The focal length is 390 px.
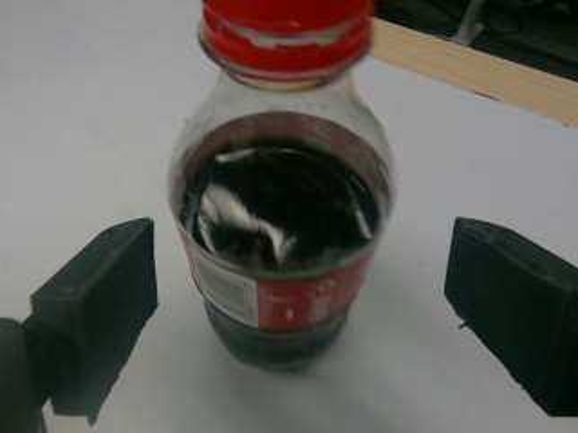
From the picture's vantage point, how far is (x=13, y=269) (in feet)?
0.644

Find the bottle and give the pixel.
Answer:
(280, 224)

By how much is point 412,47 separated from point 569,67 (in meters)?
1.369

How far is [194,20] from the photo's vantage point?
1.158 feet

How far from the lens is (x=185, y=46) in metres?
0.329

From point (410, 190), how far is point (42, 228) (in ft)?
0.702

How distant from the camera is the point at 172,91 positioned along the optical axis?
0.954 feet

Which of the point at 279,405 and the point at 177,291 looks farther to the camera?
the point at 177,291

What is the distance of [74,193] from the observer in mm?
228

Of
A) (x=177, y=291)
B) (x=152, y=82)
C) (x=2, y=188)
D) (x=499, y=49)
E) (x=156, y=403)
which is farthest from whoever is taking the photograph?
(x=499, y=49)

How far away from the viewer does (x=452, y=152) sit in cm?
25.9

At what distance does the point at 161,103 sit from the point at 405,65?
0.667 feet

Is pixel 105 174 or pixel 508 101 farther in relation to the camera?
pixel 508 101

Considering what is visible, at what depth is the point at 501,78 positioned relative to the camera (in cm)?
33.0

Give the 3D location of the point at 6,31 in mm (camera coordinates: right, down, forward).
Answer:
(-257, -169, 339)

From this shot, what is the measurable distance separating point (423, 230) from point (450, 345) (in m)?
0.064

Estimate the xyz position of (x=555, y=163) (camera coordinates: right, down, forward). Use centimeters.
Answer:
(16.7, -3.3, 25.6)

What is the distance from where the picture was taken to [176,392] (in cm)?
16.5
